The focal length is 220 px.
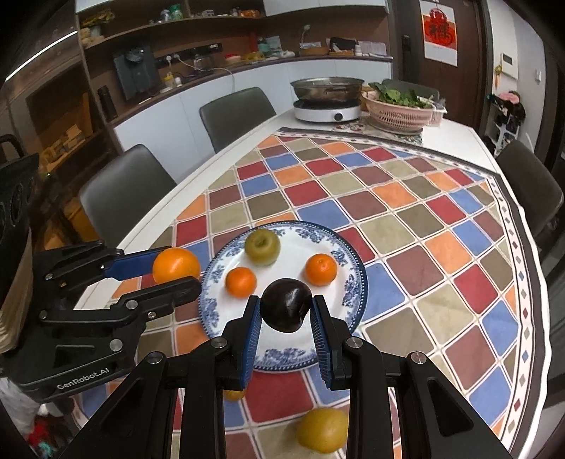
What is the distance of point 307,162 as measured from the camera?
47.6 cm

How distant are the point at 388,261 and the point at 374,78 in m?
1.713

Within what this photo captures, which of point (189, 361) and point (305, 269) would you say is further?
point (305, 269)

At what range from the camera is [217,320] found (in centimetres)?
24.5

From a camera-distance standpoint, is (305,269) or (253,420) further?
(305,269)

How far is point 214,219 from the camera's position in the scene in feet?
1.286

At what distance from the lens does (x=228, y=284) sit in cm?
25.5

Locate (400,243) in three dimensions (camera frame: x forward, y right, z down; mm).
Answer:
(291, 169, 0)

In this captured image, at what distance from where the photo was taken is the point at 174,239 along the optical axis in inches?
14.69

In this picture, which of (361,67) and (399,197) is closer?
(399,197)

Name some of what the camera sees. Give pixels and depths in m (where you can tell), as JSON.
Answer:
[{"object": "tangerine", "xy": [320, 268], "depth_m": 0.249}, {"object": "dark plum", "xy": [287, 304], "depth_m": 0.109}, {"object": "blurred yellow fruit", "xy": [322, 429]}, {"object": "green apple", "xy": [262, 245], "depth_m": 0.273}]

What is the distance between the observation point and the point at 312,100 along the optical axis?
1.997 feet

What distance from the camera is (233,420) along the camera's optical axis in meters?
0.171

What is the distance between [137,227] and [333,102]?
0.671 metres

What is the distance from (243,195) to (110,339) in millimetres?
385

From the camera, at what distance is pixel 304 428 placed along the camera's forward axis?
13.6cm

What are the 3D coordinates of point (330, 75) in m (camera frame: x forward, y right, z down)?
(1.366, 0.368, -1.375)

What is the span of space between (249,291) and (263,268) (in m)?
0.048
